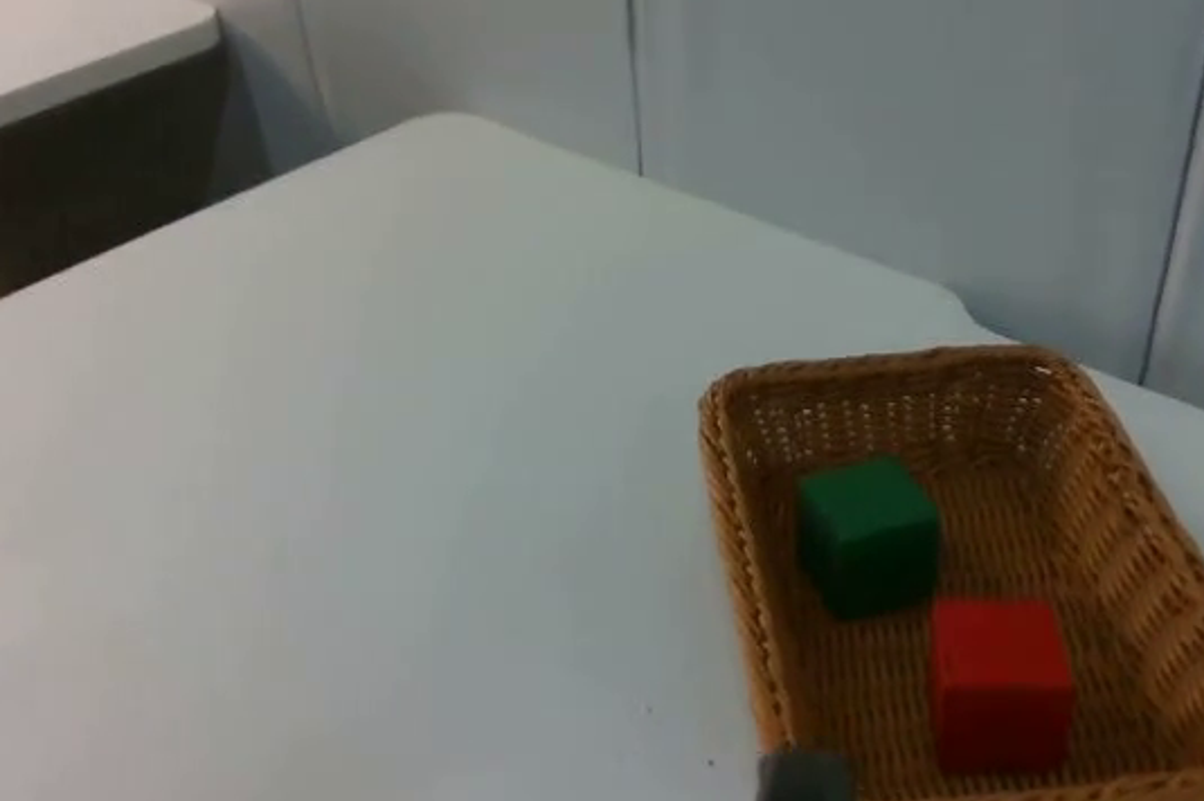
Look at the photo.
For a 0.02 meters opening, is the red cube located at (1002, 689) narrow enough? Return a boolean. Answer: false
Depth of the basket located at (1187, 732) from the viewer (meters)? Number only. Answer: 0.546
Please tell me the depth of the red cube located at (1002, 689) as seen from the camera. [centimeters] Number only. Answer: 51.9
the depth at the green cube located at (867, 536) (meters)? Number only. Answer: 0.591
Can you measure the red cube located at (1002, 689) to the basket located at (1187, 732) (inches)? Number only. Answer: 3.3
